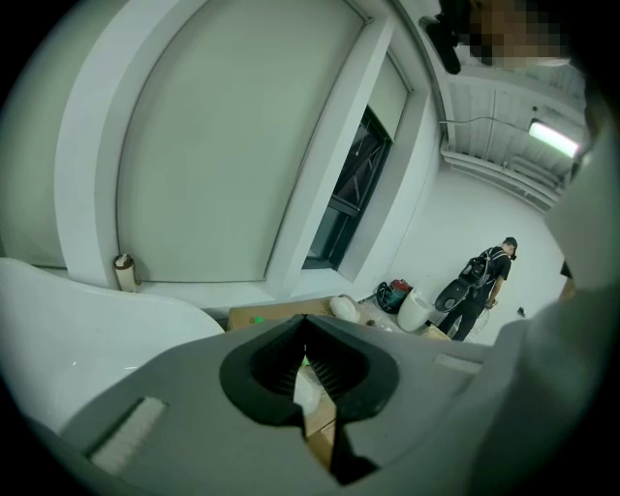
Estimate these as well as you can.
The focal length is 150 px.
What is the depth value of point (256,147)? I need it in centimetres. approximately 55.2 centimetres
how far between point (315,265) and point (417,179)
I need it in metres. approximately 1.419 metres
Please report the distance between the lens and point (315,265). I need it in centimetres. approximately 141.0 centimetres
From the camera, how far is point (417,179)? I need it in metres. approximately 1.252 metres
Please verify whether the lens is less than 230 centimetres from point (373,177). yes
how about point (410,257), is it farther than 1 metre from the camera yes
